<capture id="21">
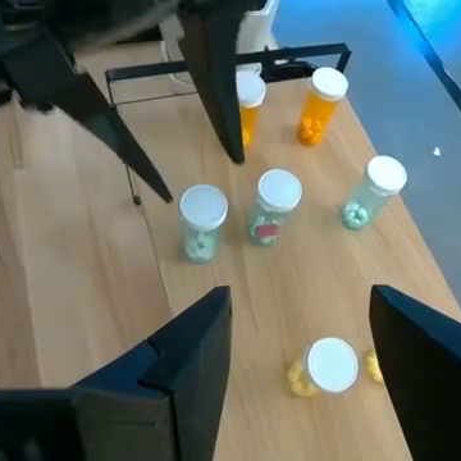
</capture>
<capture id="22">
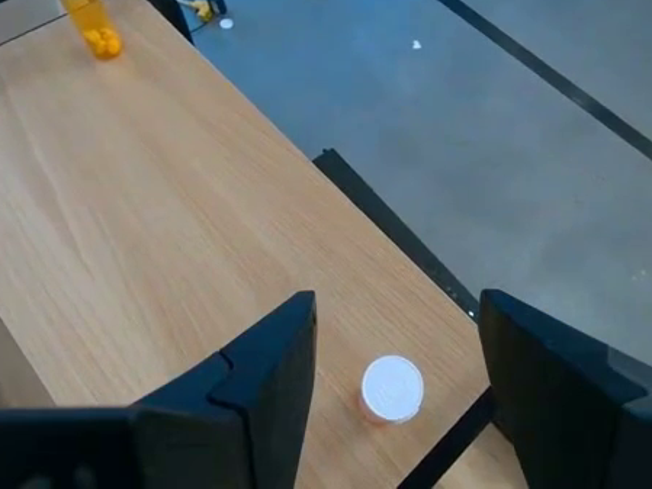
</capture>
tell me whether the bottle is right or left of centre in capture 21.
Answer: Right.
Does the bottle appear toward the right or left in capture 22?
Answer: Left.
